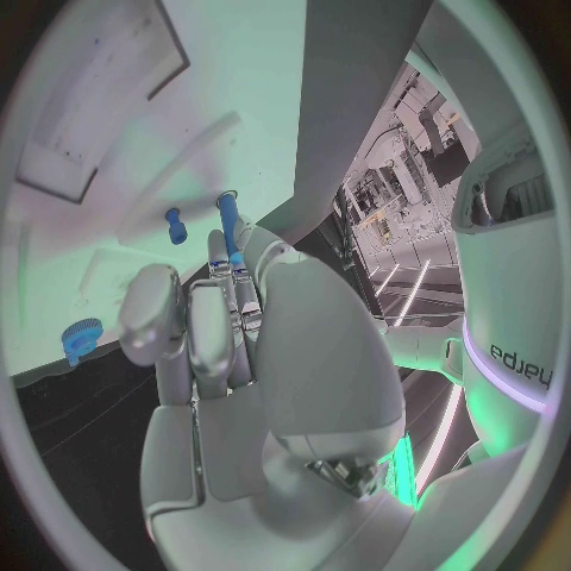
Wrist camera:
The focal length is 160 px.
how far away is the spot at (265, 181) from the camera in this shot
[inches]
6.4
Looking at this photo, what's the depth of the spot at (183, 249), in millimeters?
162
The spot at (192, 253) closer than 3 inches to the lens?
no
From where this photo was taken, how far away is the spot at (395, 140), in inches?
57.9
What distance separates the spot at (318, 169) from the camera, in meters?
0.213
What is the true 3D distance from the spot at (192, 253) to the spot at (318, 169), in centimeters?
20.2
